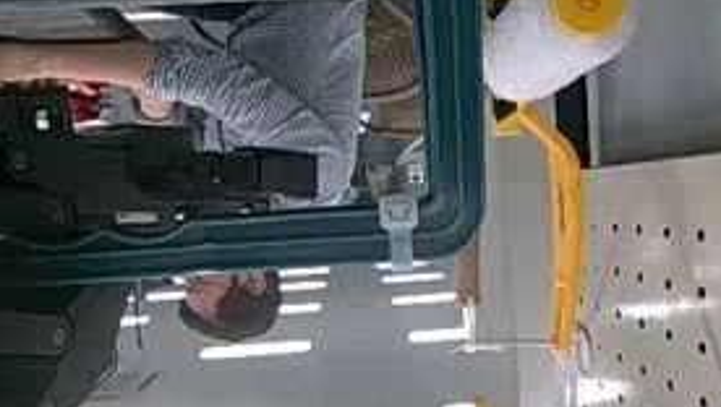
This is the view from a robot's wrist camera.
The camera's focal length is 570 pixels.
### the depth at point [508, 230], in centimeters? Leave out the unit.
231.2

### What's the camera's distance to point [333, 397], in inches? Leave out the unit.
141.2

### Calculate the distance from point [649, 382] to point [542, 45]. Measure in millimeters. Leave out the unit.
232

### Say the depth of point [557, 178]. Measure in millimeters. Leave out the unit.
246

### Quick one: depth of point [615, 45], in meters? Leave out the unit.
0.200

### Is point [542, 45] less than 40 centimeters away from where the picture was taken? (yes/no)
Yes

